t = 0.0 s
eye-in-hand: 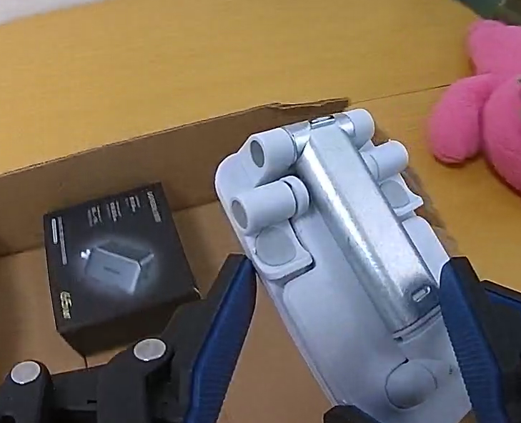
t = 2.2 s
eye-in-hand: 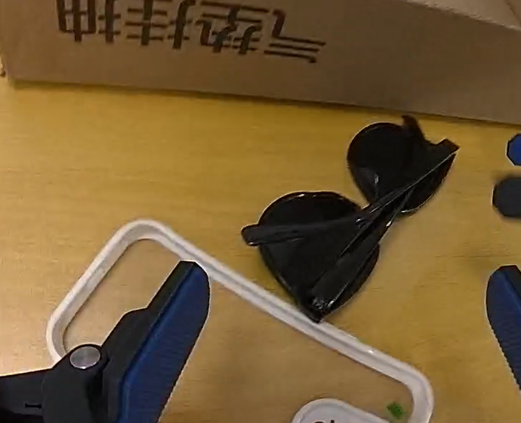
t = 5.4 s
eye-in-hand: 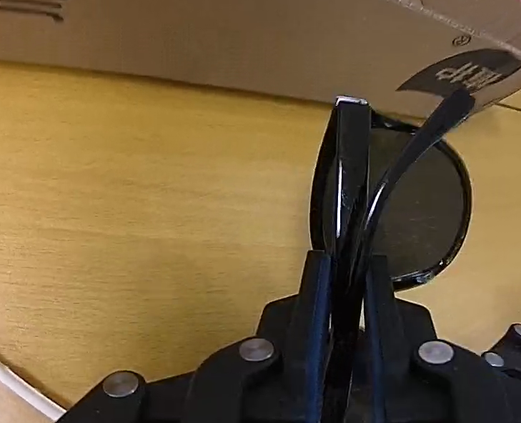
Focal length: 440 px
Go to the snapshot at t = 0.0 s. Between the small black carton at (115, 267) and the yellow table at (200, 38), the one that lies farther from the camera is the yellow table.
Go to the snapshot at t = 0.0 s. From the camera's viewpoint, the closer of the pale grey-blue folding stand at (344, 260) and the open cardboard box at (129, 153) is the pale grey-blue folding stand.
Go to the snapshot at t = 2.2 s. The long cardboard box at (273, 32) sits 19.0 cm from the camera.
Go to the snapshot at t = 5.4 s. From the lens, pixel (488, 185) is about 28.7 cm away.
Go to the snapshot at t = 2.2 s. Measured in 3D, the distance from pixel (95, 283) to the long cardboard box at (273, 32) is 13.6 cm.
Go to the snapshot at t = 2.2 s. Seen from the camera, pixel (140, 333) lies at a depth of 9.1 cm.
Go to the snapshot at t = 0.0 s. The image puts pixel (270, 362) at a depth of 29.5 cm.
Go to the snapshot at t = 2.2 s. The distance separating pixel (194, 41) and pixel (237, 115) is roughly 5.1 cm.
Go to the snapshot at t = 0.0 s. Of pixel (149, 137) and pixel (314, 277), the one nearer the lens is pixel (314, 277).
